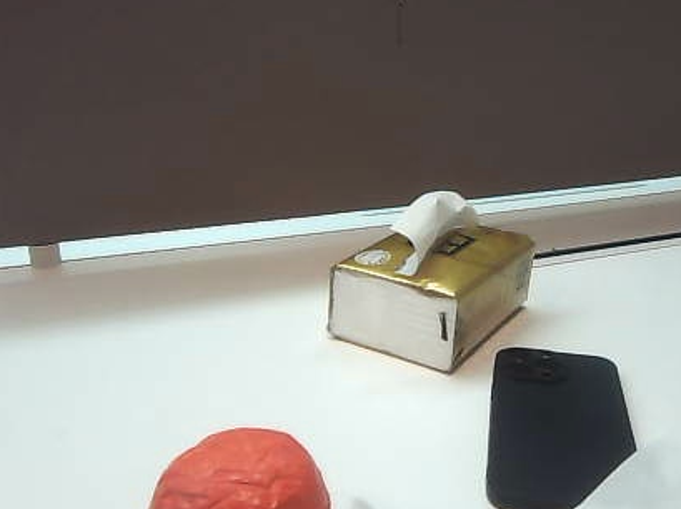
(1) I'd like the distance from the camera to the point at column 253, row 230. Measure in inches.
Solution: 29.8
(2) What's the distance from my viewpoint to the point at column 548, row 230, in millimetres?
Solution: 773
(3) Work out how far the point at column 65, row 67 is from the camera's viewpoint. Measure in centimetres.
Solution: 60.7
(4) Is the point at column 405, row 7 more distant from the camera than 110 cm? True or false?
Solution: False.
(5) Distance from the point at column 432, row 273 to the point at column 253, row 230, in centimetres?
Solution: 30.0
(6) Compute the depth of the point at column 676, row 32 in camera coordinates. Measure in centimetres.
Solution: 81.4
